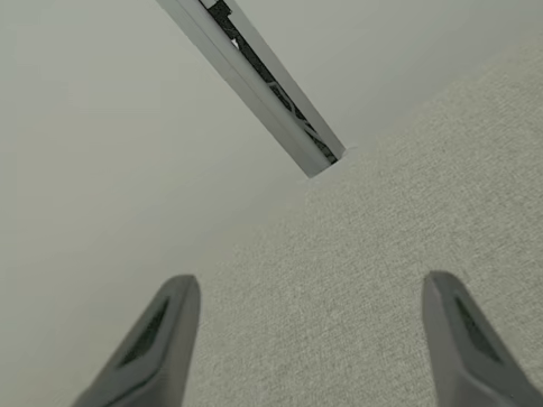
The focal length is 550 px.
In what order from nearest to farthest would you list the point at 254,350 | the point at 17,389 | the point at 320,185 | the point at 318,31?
the point at 254,350 < the point at 320,185 < the point at 17,389 < the point at 318,31

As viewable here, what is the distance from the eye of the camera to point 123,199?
0.746 meters

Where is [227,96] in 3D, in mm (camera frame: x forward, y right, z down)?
(676, -54, -127)

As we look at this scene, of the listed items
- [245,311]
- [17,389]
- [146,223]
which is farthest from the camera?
[146,223]

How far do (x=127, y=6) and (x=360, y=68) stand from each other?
27.3 cm

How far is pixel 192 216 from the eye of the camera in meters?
0.762

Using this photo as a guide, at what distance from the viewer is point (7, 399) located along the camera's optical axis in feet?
1.789

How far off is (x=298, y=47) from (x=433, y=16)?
158 mm

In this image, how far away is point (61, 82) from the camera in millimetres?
665

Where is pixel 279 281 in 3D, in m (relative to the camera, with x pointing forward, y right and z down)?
(0.342, 0.005, 0.048)

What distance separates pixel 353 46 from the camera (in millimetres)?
647

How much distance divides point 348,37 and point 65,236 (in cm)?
45.8

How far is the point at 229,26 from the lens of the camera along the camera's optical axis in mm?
644

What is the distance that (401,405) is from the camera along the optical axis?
21.7cm

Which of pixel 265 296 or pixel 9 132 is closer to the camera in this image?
pixel 265 296

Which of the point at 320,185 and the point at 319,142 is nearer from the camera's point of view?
the point at 320,185

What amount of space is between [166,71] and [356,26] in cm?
22.6

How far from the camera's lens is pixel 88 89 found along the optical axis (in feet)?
2.196

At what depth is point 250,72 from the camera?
0.664 meters

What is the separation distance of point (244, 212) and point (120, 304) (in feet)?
0.792

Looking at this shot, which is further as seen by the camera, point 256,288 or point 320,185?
point 320,185

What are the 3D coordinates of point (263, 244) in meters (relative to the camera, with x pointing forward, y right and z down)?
(0.400, -0.006, 0.030)

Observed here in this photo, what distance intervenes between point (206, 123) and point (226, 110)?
3.0cm
